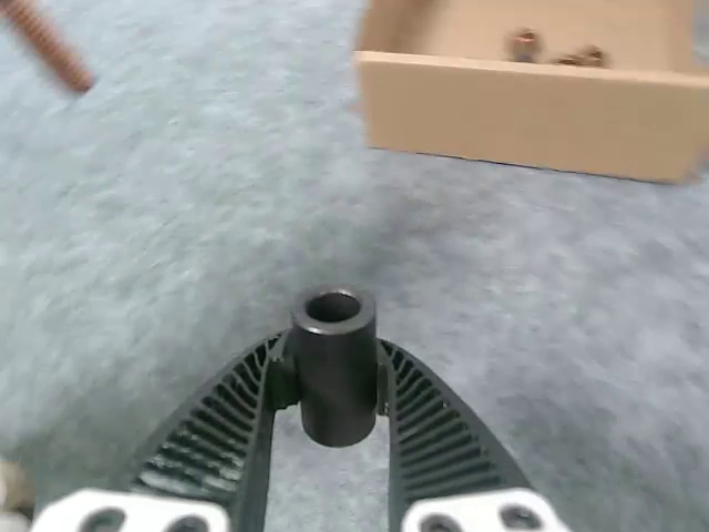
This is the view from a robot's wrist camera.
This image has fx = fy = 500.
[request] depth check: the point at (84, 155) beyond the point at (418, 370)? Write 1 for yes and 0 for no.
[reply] 1
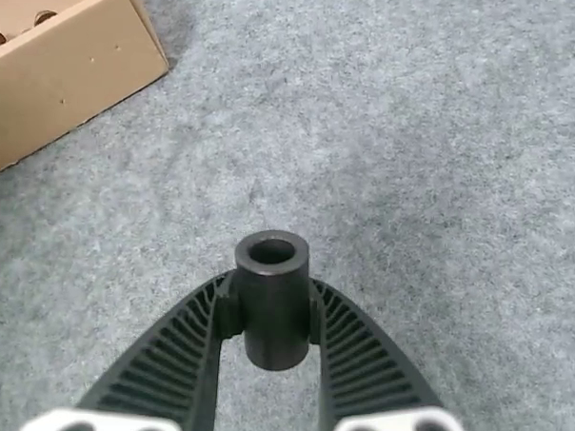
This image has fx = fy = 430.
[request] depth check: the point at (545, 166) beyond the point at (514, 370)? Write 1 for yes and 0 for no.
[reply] 1
